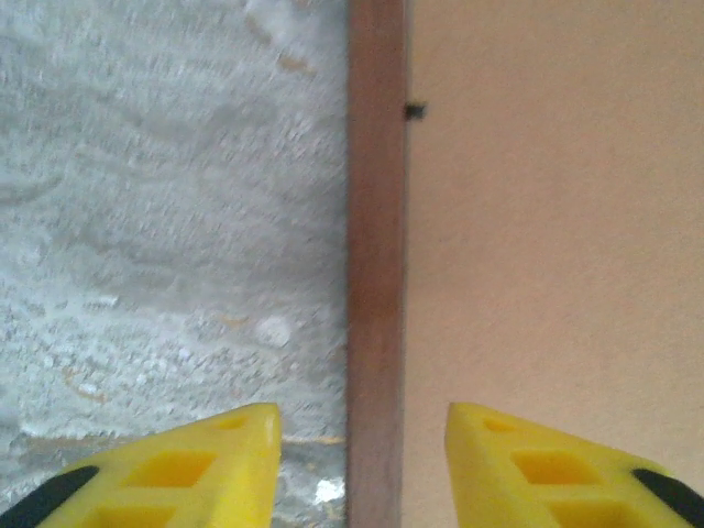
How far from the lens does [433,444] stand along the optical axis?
0.148m

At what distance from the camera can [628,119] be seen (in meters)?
0.140

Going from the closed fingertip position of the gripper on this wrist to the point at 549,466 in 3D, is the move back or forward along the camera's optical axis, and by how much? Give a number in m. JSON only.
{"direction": "back", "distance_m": 0.022}

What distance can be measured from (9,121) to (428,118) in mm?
125

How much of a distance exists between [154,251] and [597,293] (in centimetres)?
14.6

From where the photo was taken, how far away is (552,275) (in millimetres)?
144

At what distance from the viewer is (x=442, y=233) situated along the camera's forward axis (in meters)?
0.140

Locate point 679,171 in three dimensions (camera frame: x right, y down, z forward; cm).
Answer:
(10.8, -3.1, 14.3)

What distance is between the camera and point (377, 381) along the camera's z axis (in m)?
0.143

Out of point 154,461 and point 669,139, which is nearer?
point 154,461

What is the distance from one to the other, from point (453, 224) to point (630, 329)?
7.4cm

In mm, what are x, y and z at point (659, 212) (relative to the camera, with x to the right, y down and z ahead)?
(102, -18, 144)

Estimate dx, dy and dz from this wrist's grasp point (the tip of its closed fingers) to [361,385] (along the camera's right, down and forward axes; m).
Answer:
(0.000, 0.005, 0.050)

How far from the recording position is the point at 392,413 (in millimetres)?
145

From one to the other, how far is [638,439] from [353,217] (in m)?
0.130

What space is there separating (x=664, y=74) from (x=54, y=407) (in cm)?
22.5

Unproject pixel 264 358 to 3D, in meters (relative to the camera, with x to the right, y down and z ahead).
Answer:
(-0.030, 0.030, 0.140)

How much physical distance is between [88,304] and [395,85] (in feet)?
0.381

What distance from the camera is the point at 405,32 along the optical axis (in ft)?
0.423

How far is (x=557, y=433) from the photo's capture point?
7.4 centimetres

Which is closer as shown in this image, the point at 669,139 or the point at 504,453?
the point at 504,453

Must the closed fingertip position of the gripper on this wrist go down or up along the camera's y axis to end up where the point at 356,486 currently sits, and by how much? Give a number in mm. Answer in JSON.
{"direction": "down", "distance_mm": 41}

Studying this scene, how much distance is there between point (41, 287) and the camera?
0.132m

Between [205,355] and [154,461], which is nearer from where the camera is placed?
[154,461]

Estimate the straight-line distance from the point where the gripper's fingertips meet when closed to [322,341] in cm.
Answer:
5.0
